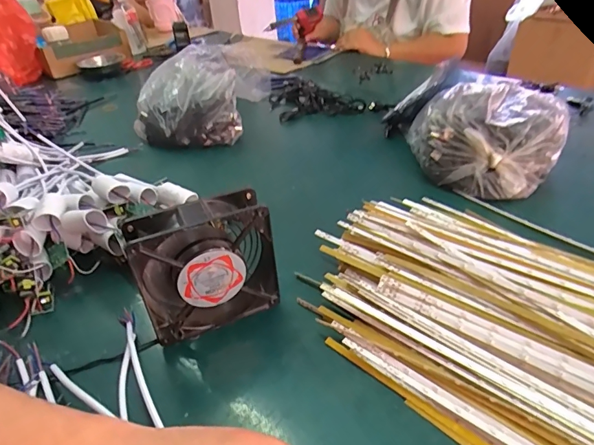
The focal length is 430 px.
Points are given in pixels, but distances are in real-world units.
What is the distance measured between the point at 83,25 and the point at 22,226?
4.049 feet

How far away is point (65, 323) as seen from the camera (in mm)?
432

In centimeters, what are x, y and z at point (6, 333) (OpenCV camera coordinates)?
(-28.0, 10.7, 41.1)

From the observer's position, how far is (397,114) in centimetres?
73.0

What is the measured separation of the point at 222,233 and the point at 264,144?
417 millimetres

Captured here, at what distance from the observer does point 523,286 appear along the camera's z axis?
0.355 meters

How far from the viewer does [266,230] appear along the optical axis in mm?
376

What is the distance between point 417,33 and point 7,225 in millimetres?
1124

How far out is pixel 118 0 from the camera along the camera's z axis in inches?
52.40

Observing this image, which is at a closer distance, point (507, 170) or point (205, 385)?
point (205, 385)

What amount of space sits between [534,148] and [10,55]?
4.301 ft

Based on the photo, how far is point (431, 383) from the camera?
0.329 m

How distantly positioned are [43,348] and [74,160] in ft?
1.202

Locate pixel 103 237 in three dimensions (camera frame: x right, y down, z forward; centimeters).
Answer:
(-21.4, 1.7, 46.9)

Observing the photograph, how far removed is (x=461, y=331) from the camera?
1.144 feet

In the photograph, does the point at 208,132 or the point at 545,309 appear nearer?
the point at 545,309

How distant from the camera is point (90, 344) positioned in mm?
399

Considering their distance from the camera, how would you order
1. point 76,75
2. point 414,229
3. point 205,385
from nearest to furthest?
point 205,385 → point 414,229 → point 76,75

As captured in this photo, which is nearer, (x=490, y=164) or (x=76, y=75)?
(x=490, y=164)

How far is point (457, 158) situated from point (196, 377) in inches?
16.26

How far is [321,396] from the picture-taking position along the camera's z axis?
0.339 metres

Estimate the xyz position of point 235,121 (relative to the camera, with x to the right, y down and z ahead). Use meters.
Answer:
(-0.106, -0.175, 0.735)

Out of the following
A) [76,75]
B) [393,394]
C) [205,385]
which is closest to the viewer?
[393,394]
